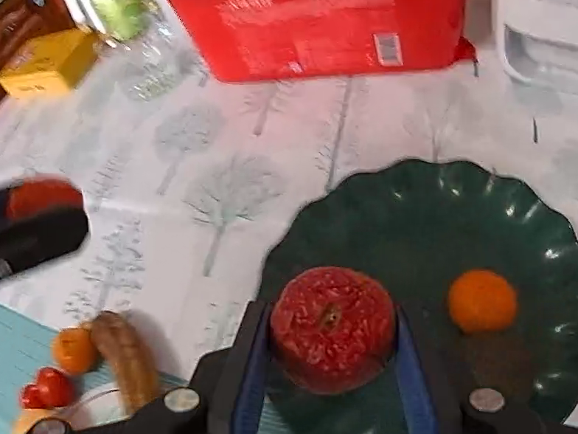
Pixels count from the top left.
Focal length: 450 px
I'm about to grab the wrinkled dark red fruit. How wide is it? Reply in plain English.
Looks like 3.0 cm.
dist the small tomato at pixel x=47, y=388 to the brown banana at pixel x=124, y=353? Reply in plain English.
It comes to 9.2 cm.
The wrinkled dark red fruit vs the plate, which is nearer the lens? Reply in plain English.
The wrinkled dark red fruit sits closer.
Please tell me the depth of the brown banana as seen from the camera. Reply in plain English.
About 29.7 cm from the camera.
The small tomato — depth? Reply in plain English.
Estimated at 29.6 cm.
